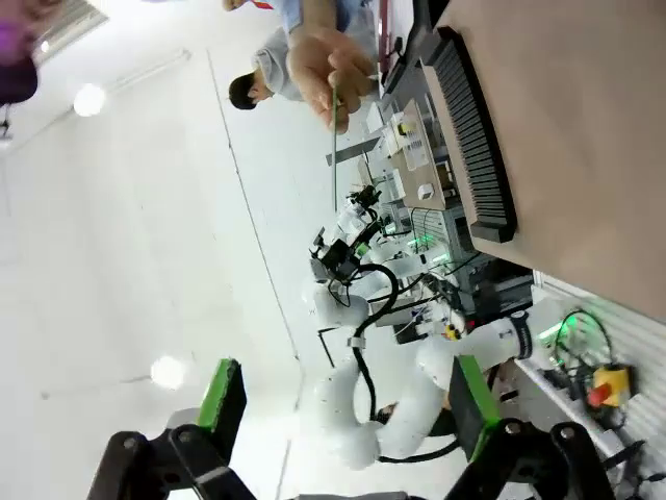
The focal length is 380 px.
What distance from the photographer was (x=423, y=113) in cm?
178.4

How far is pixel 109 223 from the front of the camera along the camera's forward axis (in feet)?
16.380

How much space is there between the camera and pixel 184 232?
16.967 ft

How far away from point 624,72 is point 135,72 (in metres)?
6.221

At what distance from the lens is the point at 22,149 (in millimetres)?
4503

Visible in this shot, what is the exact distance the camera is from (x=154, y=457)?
0.094m

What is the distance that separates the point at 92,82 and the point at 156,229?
2.630 meters

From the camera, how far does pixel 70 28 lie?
360.2 cm

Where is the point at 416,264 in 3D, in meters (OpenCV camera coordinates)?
(0.460, 0.031, 2.048)

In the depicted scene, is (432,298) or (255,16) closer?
(432,298)

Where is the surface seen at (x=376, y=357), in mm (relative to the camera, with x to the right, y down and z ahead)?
(594, 1399, 5140)

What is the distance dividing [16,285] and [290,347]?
14.631ft

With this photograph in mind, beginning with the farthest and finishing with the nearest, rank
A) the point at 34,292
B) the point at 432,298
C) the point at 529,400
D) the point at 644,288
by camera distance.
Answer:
the point at 34,292 > the point at 432,298 > the point at 529,400 > the point at 644,288

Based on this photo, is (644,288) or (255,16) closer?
(644,288)

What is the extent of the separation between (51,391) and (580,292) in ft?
19.370

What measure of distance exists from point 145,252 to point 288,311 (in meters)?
2.363

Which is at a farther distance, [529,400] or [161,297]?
[161,297]

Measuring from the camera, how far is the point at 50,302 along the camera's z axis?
453.8 centimetres

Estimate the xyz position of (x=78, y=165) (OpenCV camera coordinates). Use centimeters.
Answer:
(-399.2, -145.8, 477.2)

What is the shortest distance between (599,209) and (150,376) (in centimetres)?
610.6

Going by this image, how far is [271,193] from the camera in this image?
5247 mm

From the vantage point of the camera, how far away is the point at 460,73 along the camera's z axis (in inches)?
27.67

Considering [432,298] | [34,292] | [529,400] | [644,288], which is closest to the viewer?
[644,288]
